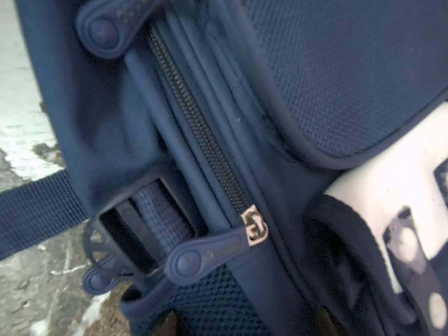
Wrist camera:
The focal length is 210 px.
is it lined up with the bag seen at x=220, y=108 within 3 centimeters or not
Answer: No.
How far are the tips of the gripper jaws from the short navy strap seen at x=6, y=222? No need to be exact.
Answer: 10 centimeters.
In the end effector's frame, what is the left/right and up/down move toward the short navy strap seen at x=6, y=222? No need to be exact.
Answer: 9 centimeters to the left, then 4 centimeters up.
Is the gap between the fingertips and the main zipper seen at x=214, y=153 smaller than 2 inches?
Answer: No.
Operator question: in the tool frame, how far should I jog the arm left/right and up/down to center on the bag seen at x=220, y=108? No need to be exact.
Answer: 1 centimeter to the left, then 8 centimeters up.
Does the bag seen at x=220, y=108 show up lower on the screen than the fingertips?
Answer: No.
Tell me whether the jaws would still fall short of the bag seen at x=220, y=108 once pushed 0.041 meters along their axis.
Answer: No.
